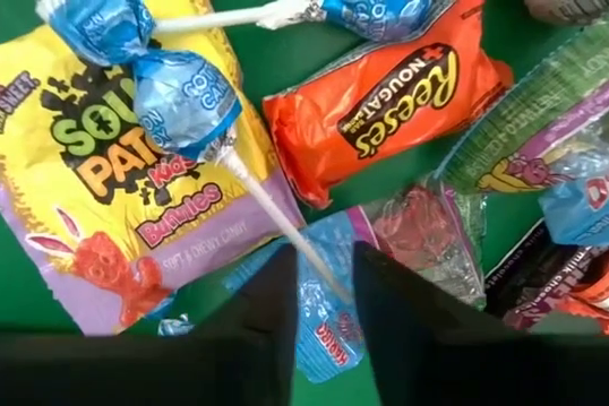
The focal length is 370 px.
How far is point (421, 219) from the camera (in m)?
0.123
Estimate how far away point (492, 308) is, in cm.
13.9
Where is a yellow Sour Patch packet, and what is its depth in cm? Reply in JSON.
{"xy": [133, 218], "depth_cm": 9.7}
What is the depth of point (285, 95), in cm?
9.7
